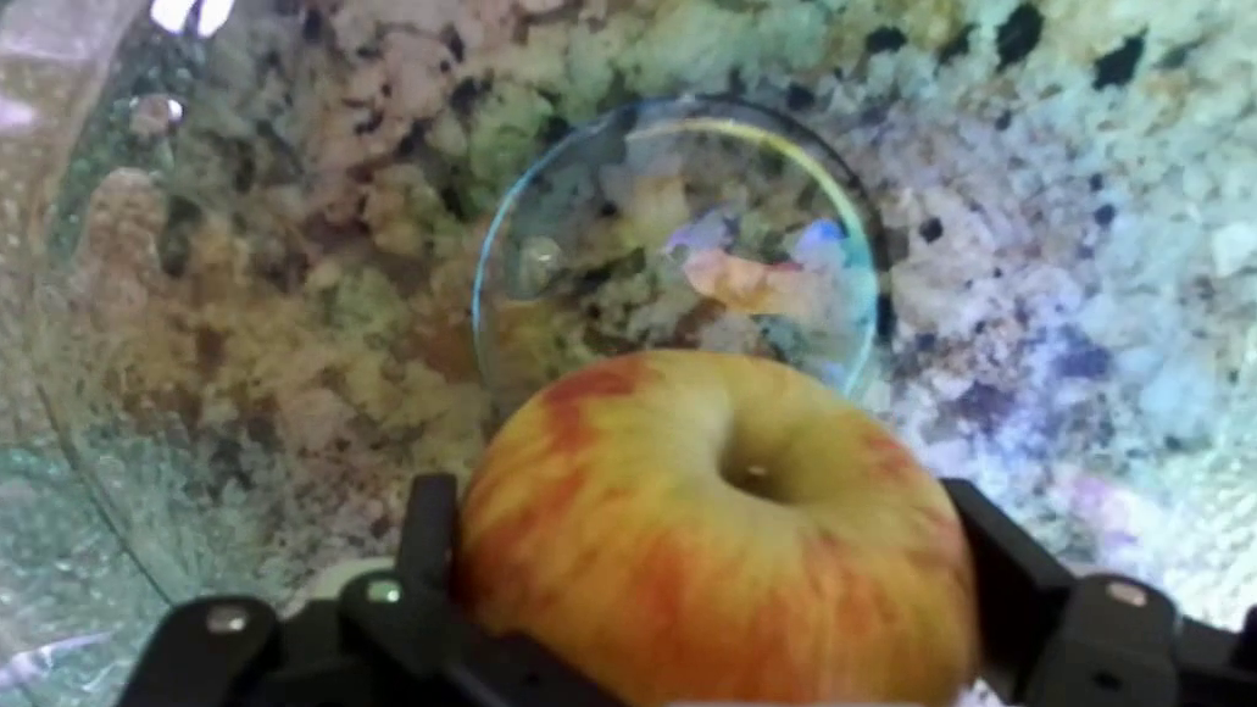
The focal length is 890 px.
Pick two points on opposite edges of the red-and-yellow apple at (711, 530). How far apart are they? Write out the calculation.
Real span ≈ 7.3 cm
Opposite edges: (463, 530), (962, 532)
Apparent span = √((962 − 463)² + (532 − 530)²) = 499 px
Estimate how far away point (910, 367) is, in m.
0.199
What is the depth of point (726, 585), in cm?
11.1
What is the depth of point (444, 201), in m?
0.190
